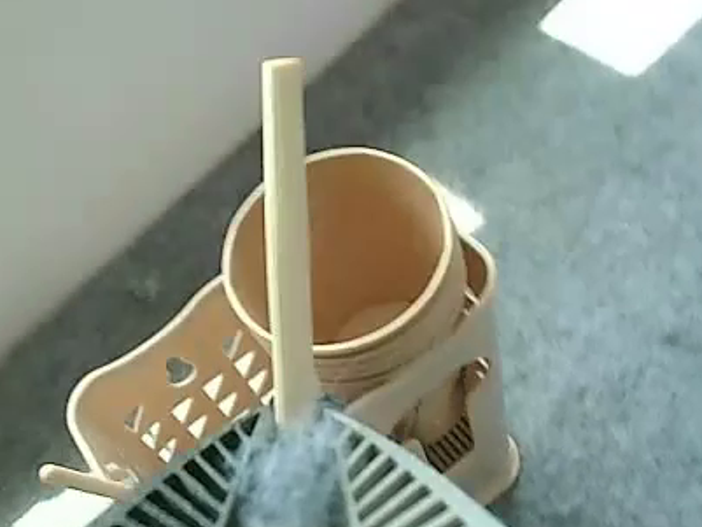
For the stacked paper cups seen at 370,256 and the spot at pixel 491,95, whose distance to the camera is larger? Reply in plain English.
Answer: The more distant is the spot at pixel 491,95.
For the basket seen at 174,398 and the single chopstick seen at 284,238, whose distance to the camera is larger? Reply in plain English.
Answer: The more distant is the basket.
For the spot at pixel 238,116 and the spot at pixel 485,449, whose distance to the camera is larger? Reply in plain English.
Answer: The more distant is the spot at pixel 238,116.
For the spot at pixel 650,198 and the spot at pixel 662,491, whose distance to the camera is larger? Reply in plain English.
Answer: The more distant is the spot at pixel 650,198.
